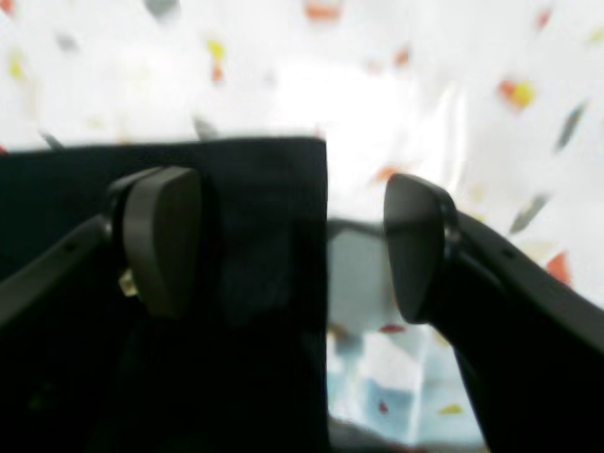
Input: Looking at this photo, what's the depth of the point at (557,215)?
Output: 11.4 cm.
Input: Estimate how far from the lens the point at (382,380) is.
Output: 12.4 cm.
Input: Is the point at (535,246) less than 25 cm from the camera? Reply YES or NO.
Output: YES.
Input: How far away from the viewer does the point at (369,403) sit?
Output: 12.5 cm.
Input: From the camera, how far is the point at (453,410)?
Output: 12.3 cm.
